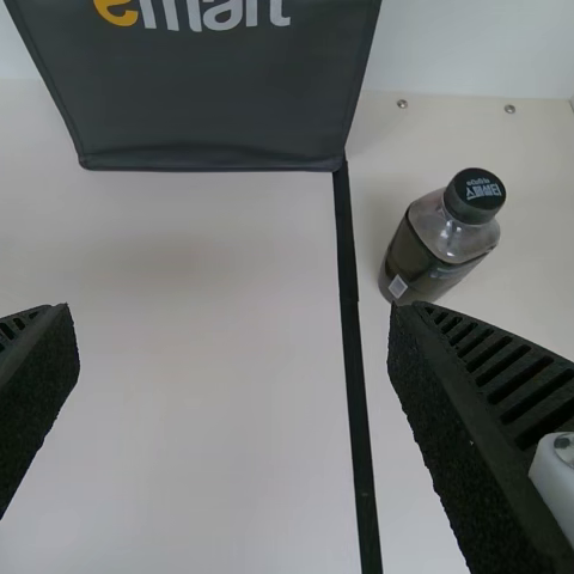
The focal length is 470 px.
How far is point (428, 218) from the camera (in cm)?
36.3
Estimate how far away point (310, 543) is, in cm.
38.1
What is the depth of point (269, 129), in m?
0.477
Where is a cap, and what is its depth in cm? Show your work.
Pixel: (474, 196)
Endpoints: (457, 219), (491, 173)
Span in the image = √((491 - 457)² + (219 - 173)²) = 57 px
Physical span ≈ 4.2 cm
Distance from the camera = focal length × physical span / span in the image = 470 × 4.2 / 57 = 34.6 cm
